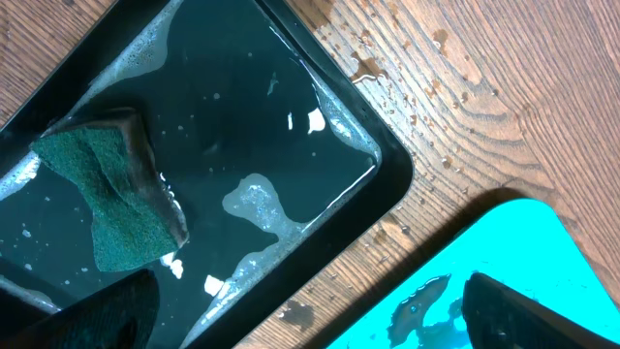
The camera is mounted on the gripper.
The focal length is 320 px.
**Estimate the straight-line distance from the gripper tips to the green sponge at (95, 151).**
About 14.9 centimetres from the green sponge at (95, 151).

